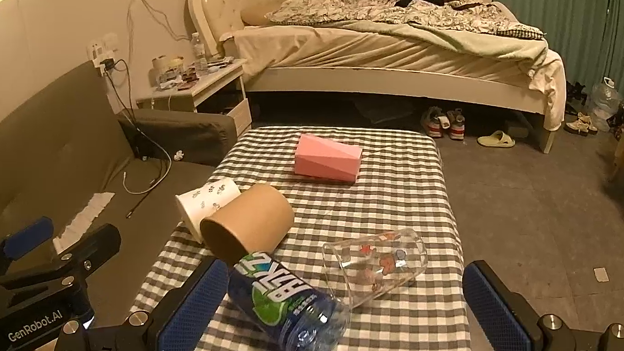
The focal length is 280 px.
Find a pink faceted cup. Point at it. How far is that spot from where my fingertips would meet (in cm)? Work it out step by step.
Where the fingertips would meet: at (348, 256), depth ≈ 12.9 cm
Pink faceted cup: at (328, 157), depth ≈ 41.8 cm
Ahead = object depth − fingertip depth = 41.8 − 12.9 = 28.9 cm
Right of the fingertips ≈ -2.7 cm
Down from the fingertips ≈ -6.7 cm
Total distance = √(ahead² + right² + down²) = √(28.9² + (-2.7)² + (-6.7)²) = 29.8 cm
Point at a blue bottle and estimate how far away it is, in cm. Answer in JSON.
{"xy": [287, 306], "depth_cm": 21.4}
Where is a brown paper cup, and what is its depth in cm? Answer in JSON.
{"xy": [248, 221], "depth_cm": 28.7}
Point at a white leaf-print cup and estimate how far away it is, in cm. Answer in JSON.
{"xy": [205, 203], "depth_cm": 32.4}
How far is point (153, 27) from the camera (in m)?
1.015
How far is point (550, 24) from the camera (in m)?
2.070
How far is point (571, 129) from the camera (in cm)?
163.7
